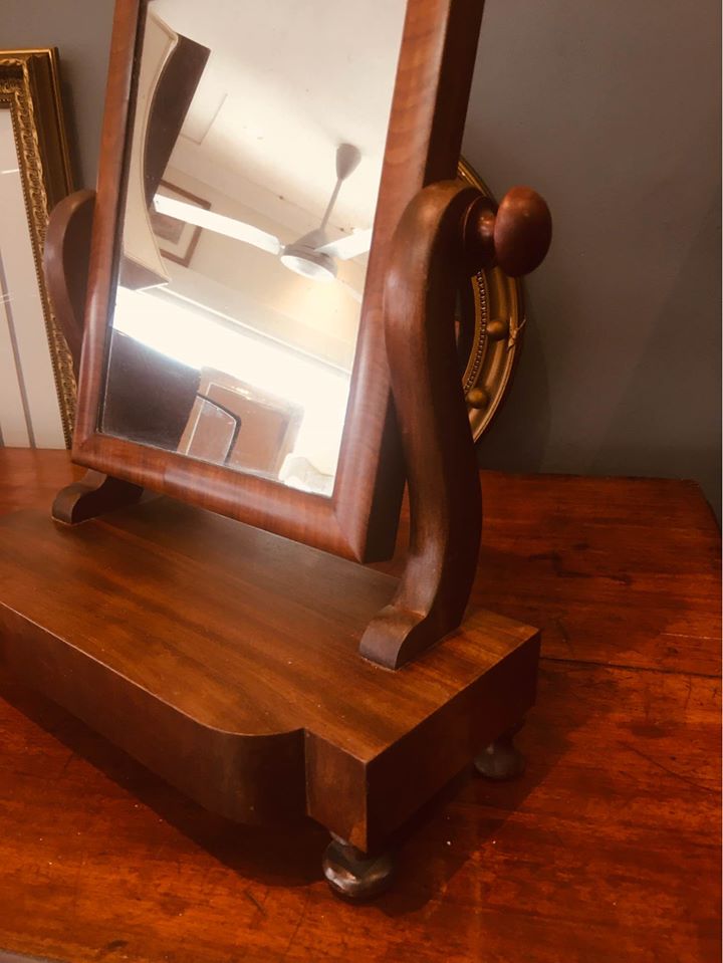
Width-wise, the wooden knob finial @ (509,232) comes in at 48 mm.
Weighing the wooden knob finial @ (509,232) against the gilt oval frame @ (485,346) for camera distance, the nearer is the wooden knob finial.
